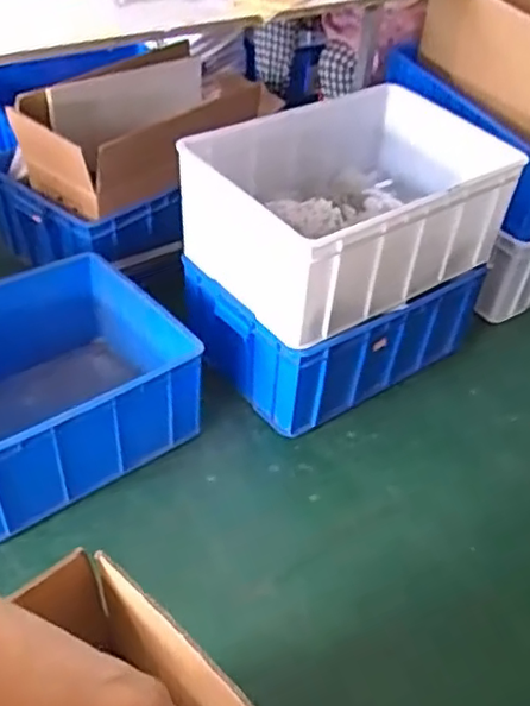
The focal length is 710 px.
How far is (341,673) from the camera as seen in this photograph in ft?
3.599

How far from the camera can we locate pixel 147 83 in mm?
1864

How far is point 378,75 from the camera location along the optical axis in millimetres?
1888

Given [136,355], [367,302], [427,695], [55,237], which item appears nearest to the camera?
[427,695]

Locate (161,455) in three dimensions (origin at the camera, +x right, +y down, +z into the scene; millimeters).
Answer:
(-213, 213, 1444)

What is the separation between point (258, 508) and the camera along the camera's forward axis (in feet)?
4.466

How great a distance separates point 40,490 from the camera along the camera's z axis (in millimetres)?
1254

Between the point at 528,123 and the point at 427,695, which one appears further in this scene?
the point at 528,123

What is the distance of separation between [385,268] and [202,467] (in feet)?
1.736

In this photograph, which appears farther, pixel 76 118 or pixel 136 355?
pixel 76 118

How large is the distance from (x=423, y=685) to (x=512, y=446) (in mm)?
645

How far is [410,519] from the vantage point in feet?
4.533

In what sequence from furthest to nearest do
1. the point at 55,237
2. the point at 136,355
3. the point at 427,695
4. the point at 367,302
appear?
the point at 55,237 > the point at 136,355 > the point at 367,302 > the point at 427,695

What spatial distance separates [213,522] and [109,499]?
19.8 cm

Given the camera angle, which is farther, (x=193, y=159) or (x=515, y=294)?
(x=515, y=294)

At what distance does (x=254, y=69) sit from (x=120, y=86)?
1.610 ft

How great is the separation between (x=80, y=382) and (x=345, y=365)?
23.73 inches

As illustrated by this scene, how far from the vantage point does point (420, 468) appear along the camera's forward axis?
1.481 meters

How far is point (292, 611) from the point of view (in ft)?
3.904

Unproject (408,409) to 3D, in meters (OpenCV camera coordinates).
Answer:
(0.325, 0.130, 1.593)

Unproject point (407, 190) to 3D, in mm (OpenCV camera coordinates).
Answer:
(309, -345, 1585)

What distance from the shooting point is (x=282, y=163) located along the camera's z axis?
1566mm

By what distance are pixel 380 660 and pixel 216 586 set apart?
0.310 m
